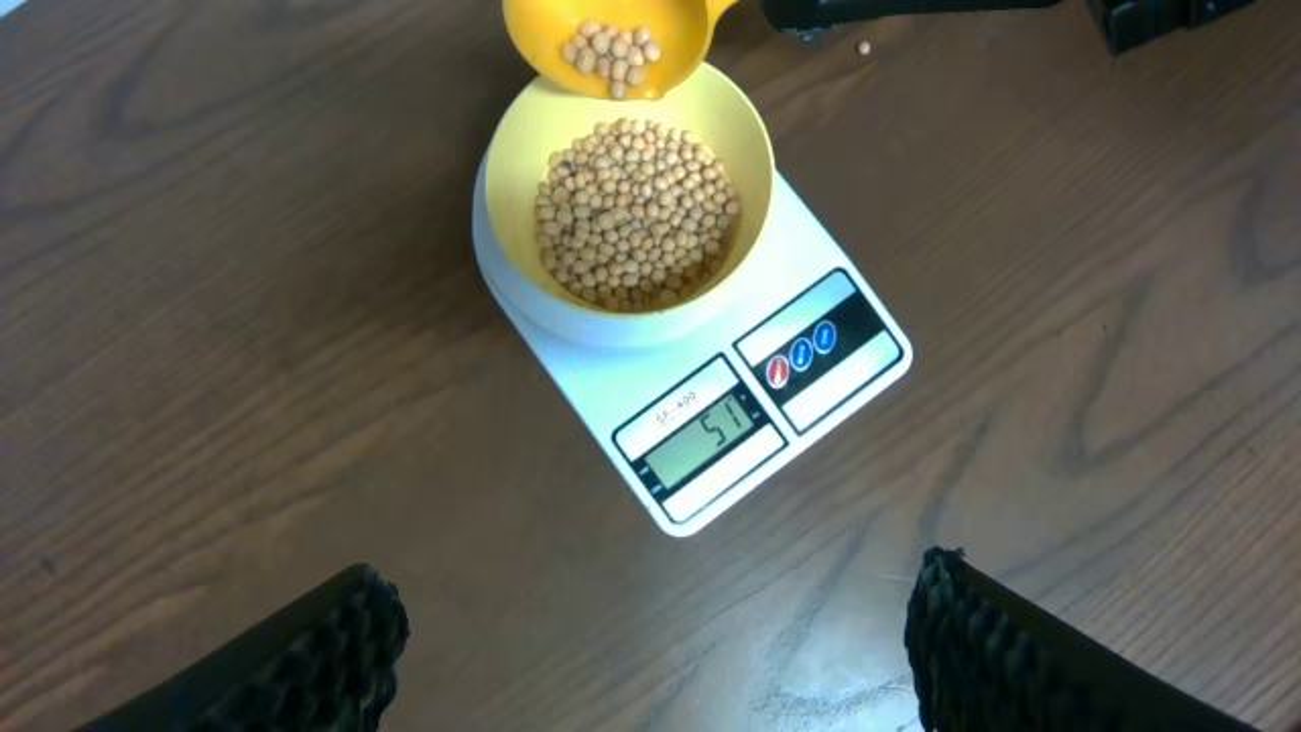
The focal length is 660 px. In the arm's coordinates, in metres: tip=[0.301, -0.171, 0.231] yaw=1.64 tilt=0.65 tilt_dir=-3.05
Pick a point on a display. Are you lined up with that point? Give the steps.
Display: at (724, 423)
Going straight down, the gripper lands at: (660, 530)
Error right in the picture ≈ 0.031 m
Error up in the picture ≈ 0.050 m
Picture right, in the arm's axes = (cos(yaw), sin(yaw)) = (cos(1.64), sin(1.64)) = (-0.069, 0.998)
Picture up, in the arm's axes = (-sin(yaw), cos(yaw)) = (-0.998, -0.069)
Move = error right · picture right + error up · picture up = 0.031 · (-0.069, 0.998) + 0.050 · (-0.998, -0.069) = (-0.052, 0.027) m
Target = tip + move = (0.301, -0.171) + (-0.052, 0.027) = (0.249, -0.144) m
Length of the move = √((-0.052)² + 0.027²) = 0.059 m
Lined up (within 0.02 m)? 0.059 ≥ 0.02, so no
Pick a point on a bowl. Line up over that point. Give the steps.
Bowl: at (706, 108)
Going straight down, the gripper lands at: (660, 530)
Error right in the picture ≈ 0.020 m
Error up in the picture ≈ 0.185 m
Picture right, in the arm's axes = (cos(yaw), sin(yaw)) = (cos(1.64), sin(1.64)) = (-0.069, 0.998)
Picture up, in the arm's axes = (-sin(yaw), cos(yaw)) = (-0.998, -0.069)
Move = error right · picture right + error up · picture up = 0.020 · (-0.069, 0.998) + 0.185 · (-0.998, -0.069) = (-0.186, 0.007) m
Target = tip + move = (0.301, -0.171) + (-0.186, 0.007) = (0.115, -0.164) m
Length of the move = √((-0.186)² + 0.007²) = 0.186 m
Lined up before the move (within 0.02 m)? 0.186 ≥ 0.02, so no
